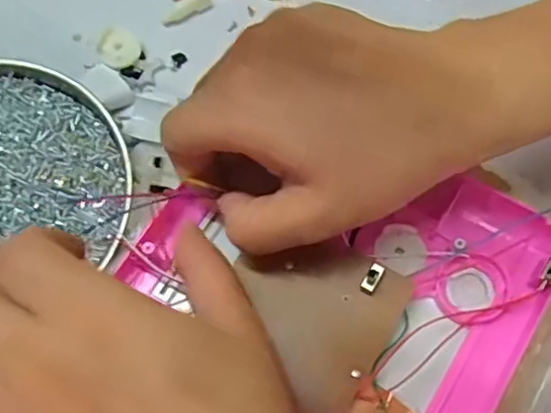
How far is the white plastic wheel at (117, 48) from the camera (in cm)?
33.1
